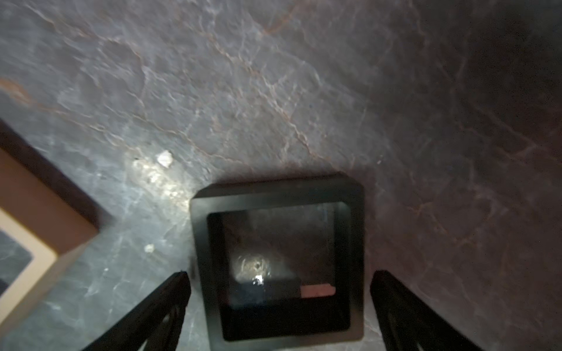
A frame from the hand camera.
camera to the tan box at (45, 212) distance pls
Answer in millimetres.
About 85 millimetres

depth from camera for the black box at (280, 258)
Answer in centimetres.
About 10.3 centimetres

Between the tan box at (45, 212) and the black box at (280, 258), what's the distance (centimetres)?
About 10.7 centimetres

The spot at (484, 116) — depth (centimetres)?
About 9.5 centimetres

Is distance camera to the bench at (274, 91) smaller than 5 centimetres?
No

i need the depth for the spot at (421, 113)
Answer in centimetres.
About 9.4 centimetres

